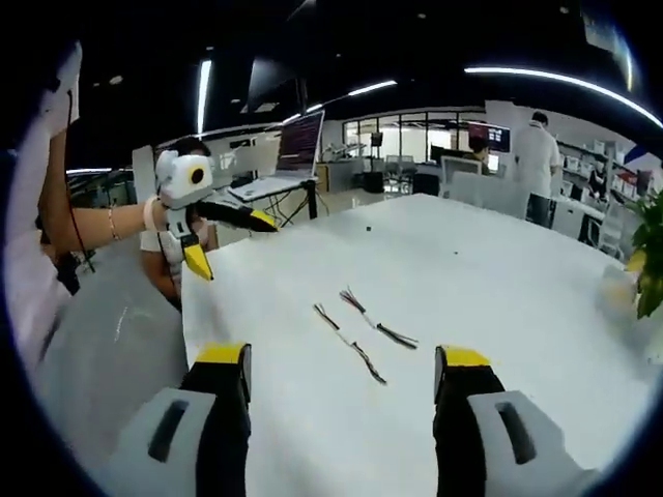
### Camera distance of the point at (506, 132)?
7.0 feet.

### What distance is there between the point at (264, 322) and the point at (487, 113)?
19.7 feet.

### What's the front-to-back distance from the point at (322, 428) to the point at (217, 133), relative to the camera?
14.1 feet.

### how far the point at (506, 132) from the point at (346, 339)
11.8 feet.

